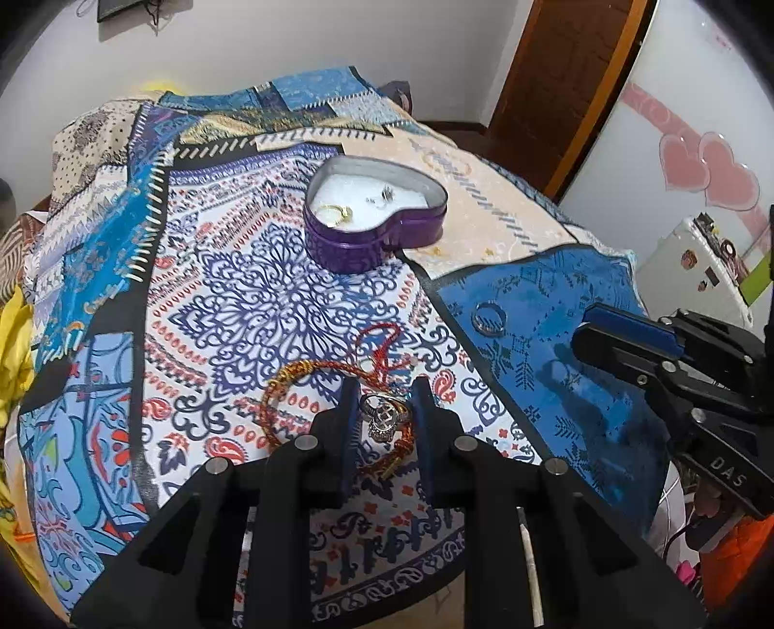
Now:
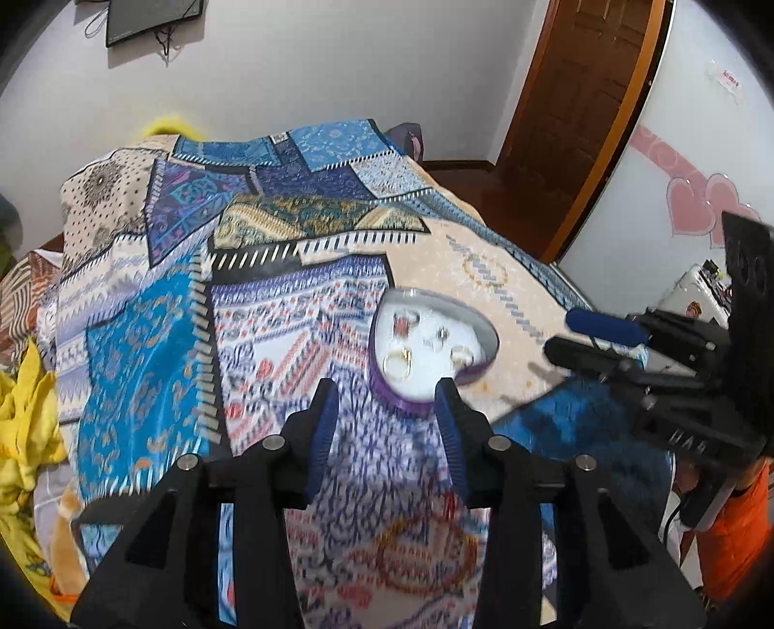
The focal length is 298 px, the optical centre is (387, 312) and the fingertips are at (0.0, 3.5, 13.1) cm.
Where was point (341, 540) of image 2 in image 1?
[231, 383]
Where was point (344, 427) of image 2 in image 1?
[269, 277]
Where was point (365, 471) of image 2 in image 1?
[280, 313]
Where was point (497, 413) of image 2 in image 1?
[447, 270]
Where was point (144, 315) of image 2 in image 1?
[111, 213]
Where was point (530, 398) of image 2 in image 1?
[490, 263]
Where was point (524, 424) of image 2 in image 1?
[481, 283]
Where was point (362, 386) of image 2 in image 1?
[297, 243]
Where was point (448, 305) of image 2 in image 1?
[396, 171]
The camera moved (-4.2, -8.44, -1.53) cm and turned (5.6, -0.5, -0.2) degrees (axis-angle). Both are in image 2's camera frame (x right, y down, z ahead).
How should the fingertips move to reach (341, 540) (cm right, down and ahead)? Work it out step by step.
Same point in image 1: (231, 383)
Lens distortion: too large to triangulate
Estimated depth ≈ 12.9 cm
Right of the camera ≈ -2.6 cm
Down from the camera ≈ 12.8 cm
Offset = (right, down, depth) − fingertips = (-2.6, 12.8, 12.9) − (0.0, 3.5, 13.1) = (-2.6, 9.3, -0.2) cm
Between the fingers? no
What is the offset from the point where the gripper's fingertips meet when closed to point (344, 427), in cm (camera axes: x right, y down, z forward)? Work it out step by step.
Same point in image 1: (269, 277)
Lens distortion: too large to triangulate
Estimated depth ≈ 19.0 cm
Right of the camera ≈ -3.0 cm
Down from the camera ≈ 7.8 cm
Offset = (right, down, depth) − fingertips = (-3.0, 7.8, 19.0) − (0.0, 3.5, 13.1) = (-3.0, 4.3, 5.9) cm
Between the fingers? no
